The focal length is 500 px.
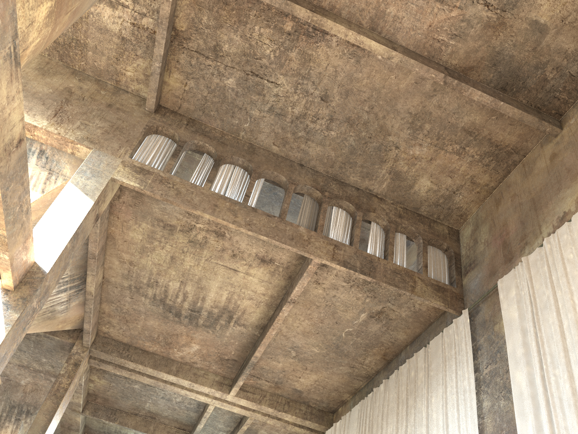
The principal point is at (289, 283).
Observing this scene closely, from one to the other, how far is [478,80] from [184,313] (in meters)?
9.18

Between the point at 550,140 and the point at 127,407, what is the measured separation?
1682cm

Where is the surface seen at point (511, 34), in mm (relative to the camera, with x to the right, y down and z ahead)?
(4098, -4585, 9130)

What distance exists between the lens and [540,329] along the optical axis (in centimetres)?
820

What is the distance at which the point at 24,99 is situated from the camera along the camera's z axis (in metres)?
10.1

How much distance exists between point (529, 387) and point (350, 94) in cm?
674

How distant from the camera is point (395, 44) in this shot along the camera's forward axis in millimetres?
9532

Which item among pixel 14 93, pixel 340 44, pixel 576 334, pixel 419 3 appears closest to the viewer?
pixel 14 93

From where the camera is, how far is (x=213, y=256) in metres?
11.8

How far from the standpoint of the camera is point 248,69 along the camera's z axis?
10.5m

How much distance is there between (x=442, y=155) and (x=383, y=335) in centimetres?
471

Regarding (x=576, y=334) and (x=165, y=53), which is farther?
(x=165, y=53)

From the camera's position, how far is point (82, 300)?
14.1 meters

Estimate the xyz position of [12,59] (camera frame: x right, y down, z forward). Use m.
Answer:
(-2.92, -2.37, 5.25)

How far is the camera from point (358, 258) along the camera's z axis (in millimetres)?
10840

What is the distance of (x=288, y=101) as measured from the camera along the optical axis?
10902 millimetres

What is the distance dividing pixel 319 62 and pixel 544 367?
7.13 metres

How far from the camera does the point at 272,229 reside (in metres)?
10.4

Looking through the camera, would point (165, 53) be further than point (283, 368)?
No

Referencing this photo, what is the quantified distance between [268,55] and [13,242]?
6.26 meters

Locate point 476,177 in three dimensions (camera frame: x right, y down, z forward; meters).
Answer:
(4.34, -2.47, 11.52)

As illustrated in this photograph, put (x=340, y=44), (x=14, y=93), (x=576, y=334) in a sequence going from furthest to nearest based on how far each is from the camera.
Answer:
(x=340, y=44) > (x=576, y=334) > (x=14, y=93)
